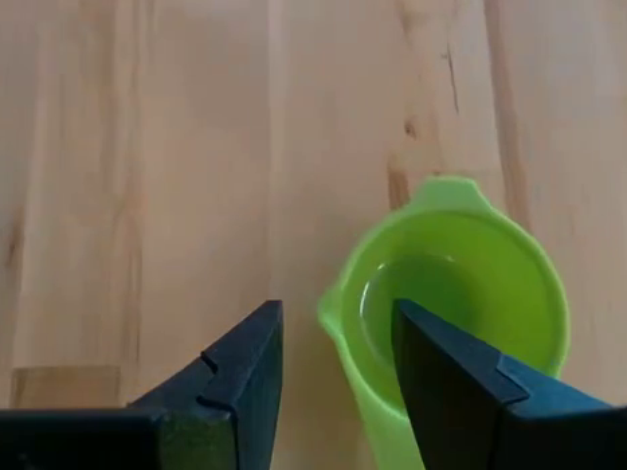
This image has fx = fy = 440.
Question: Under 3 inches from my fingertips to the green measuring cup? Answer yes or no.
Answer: yes

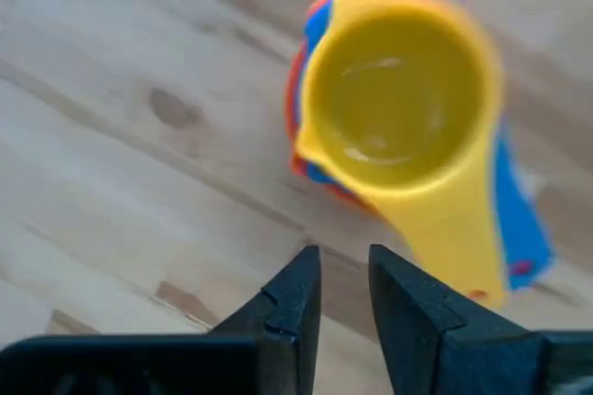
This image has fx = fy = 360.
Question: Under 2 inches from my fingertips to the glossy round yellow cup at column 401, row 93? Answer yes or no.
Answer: no

